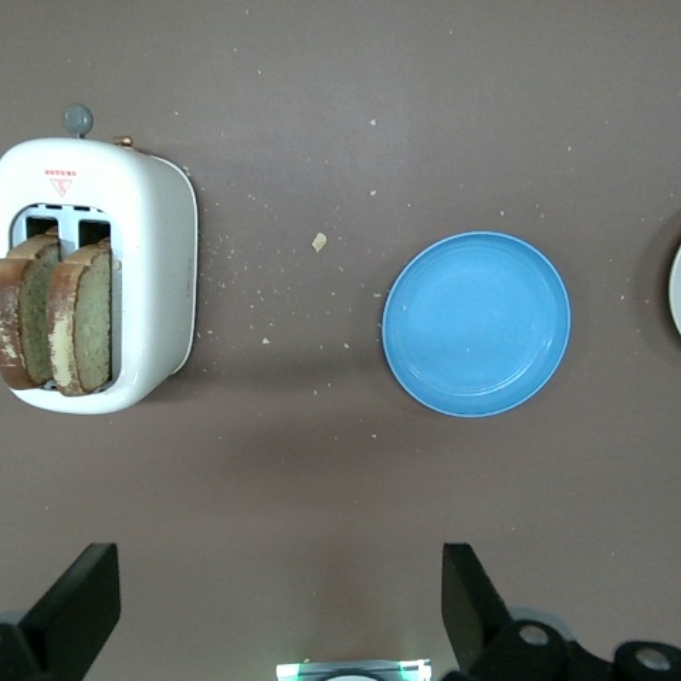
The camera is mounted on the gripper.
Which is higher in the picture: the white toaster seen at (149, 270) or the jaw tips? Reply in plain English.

In the picture, the white toaster seen at (149, 270) appears higher than the jaw tips.

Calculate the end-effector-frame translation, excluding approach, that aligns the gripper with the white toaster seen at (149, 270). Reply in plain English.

The move is 4.8 inches to the left and 3.9 inches up.

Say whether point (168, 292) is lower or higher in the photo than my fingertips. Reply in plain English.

Point (168, 292) is higher in the photo.

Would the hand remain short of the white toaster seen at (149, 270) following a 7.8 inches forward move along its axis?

Yep

